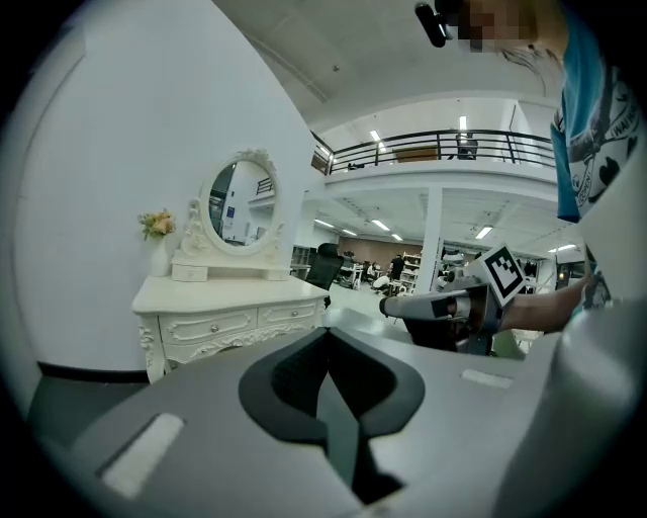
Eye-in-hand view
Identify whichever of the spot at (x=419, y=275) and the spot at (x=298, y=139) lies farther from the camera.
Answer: spot at (x=419, y=275)
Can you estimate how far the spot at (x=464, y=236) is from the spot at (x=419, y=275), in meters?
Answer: 2.95
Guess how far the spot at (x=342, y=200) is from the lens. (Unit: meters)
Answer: 4.13
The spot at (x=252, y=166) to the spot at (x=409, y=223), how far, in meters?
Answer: 4.87
